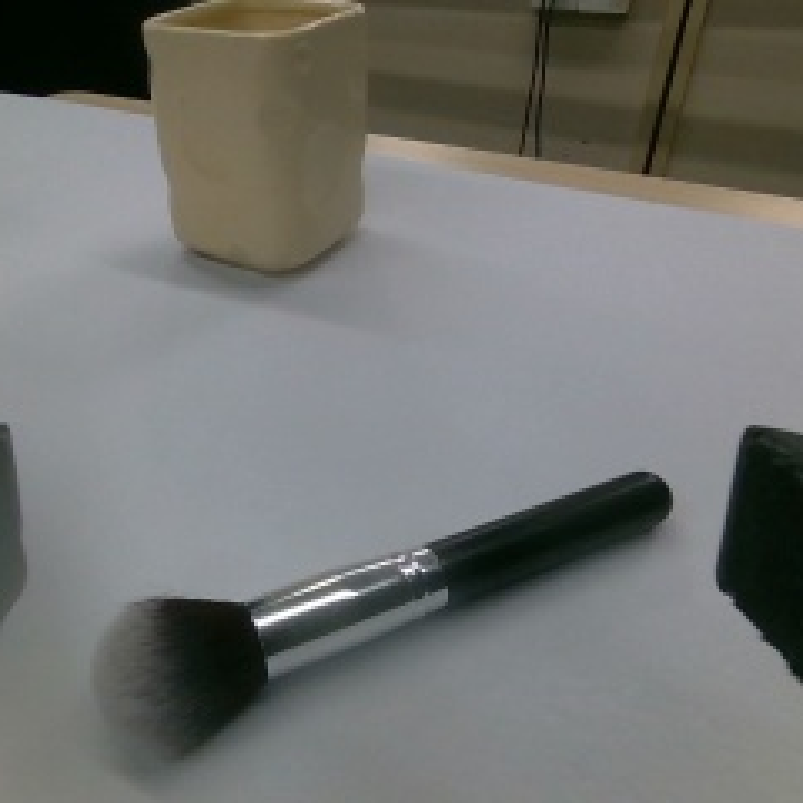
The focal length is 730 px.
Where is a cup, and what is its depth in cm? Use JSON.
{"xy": [259, 58], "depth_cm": 28.7}
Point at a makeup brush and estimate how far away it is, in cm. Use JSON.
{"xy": [192, 654], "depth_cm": 16.1}
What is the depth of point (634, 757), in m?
0.162
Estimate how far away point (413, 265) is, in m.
0.356
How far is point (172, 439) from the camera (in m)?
0.258
